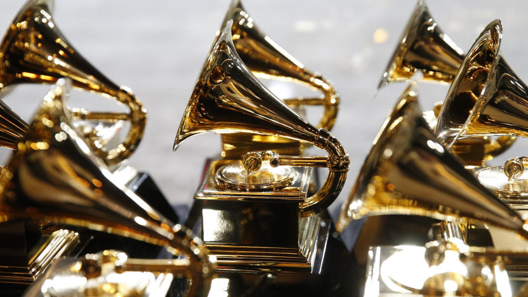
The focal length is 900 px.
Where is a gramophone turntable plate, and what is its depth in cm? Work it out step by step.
Location: (255, 178)
Edges: (215, 177), (295, 178)
Size in pixels = sqrt((295 - 215)^2 + (178 - 177)^2) = 80 px
Actual size ≈ 7.3 cm
Depth = focal length * actual size / size in pixels = 900 * 7.3 / 80 = 82.1 cm
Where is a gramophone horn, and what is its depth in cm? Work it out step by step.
Location: (256, 115)
Edges: (200, 75), (343, 182)
Size in pixels = sqrt((343 - 200)^2 + (182 - 75)^2) = 179 px
Actual size ≈ 16.0 cm
Depth = focal length * actual size / size in pixels = 900 * 16.0 / 179 = 80.4 cm
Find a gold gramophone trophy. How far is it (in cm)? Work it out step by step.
Location: (259, 180)
Edges: (217, 37), (290, 281)
Size in pixels = sqrt((290 - 217)^2 + (281 - 37)^2) = 255 px
Actual size ≈ 23.0 cm
Depth = focal length * actual size / size in pixels = 900 * 23.0 / 255 = 81.2 cm
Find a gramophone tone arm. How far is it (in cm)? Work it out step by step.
Location: (329, 162)
Edges: (244, 157), (345, 176)
Size in pixels = sqrt((345 - 244)^2 + (176 - 157)^2) = 103 px
Actual size ≈ 9.3 cm
Depth = focal length * actual size / size in pixels = 900 * 9.3 / 103 = 81.3 cm
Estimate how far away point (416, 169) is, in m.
0.645
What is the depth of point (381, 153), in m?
0.650
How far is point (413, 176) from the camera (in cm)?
64.5
